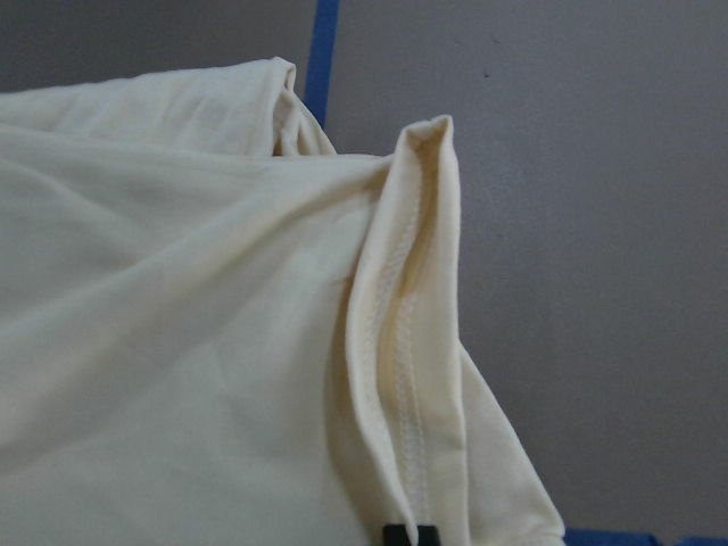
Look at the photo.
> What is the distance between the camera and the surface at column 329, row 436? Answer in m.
0.176 m
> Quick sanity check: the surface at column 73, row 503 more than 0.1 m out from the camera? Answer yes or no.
yes
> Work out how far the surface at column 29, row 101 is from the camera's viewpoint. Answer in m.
0.206 m
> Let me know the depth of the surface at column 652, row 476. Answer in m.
0.183 m
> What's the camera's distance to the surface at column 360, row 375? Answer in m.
0.177 m
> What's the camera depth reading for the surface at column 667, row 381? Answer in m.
0.195 m
